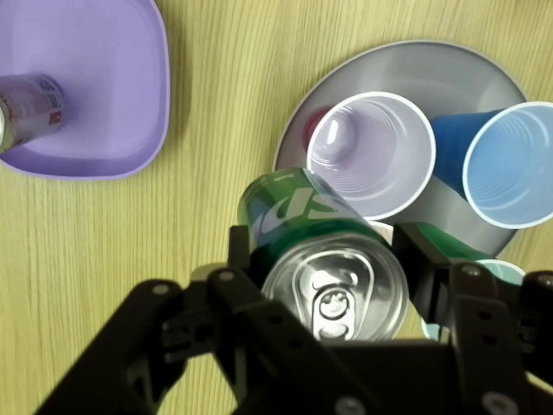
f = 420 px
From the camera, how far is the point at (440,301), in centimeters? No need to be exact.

~13 centimeters

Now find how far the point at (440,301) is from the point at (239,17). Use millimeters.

~331 millimeters

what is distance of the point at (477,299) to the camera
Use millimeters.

~108 millimeters

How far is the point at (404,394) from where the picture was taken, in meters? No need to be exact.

~0.09 meters

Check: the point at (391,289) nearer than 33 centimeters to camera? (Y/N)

Y

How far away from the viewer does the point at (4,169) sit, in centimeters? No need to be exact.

~40 centimeters

